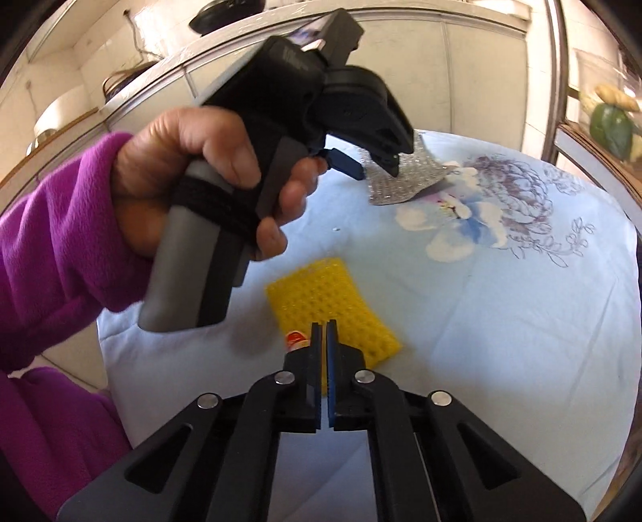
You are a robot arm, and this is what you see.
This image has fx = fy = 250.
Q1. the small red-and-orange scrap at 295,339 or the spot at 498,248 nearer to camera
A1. the small red-and-orange scrap at 295,339

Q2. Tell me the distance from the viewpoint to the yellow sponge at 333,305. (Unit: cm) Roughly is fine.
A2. 15 centimeters

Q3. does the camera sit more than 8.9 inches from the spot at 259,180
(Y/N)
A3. N

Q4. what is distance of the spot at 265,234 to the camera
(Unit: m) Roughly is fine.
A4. 0.11 meters

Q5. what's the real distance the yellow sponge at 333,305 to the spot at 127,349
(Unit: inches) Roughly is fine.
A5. 8 inches

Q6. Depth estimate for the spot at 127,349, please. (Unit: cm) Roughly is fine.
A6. 17 centimeters

